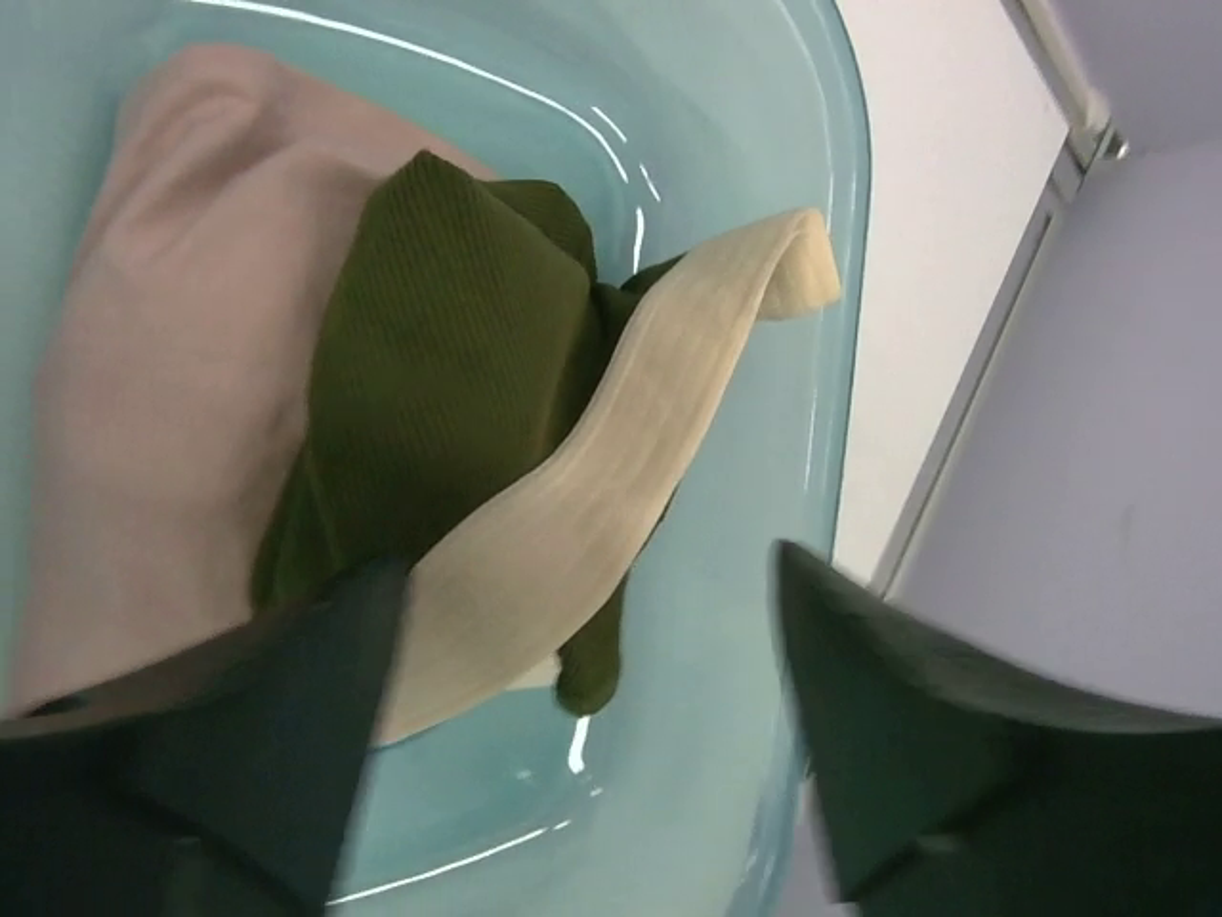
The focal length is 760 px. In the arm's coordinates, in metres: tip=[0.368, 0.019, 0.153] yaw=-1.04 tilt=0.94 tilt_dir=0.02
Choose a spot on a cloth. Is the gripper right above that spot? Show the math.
Cloth: at (472, 329)
Going straight down, the gripper lands at: (513, 536)
Gap right in the picture ≈ -0.007 m
Gap up in the picture ≈ 0.048 m
Picture right, in the arm's axes = (cos(yaw), sin(yaw)) = (cos(-1.04), sin(-1.04)) = (0.506, -0.862)
Picture up, in the arm's axes = (-sin(yaw), cos(yaw)) = (0.862, 0.506)
Move = gap right × picture right + gap up × picture up = -0.007 × (0.506, -0.862) + 0.048 × (0.862, 0.506) = (0.038, 0.030) m
New position = tip + move = (0.368, 0.019) + (0.038, 0.030) = (0.406, 0.049) m
Length of the move = √(0.038² + 0.030²) = 0.048 m
Lined up (within 0.02 m)? 0.048 ≥ 0.02, so no
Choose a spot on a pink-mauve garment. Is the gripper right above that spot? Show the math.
Pink-mauve garment: at (249, 163)
Going straight down, the gripper lands at: (513, 536)
Gap right in the picture ≈ -0.044 m
Gap up in the picture ≈ 0.092 m
Picture right, in the arm's axes = (cos(yaw), sin(yaw)) = (cos(-1.04), sin(-1.04)) = (0.506, -0.862)
Picture up, in the arm's axes = (-sin(yaw), cos(yaw)) = (0.862, 0.506)
Move = gap right × picture right + gap up × picture up = -0.044 × (0.506, -0.862) + 0.092 × (0.862, 0.506) = (0.057, 0.084) m
New position = tip + move = (0.368, 0.019) + (0.057, 0.084) = (0.425, 0.103) m
Length of the move = √(0.057² + 0.084²) = 0.102 m
Lined up (within 0.02 m)? 0.102 ≥ 0.02, so no
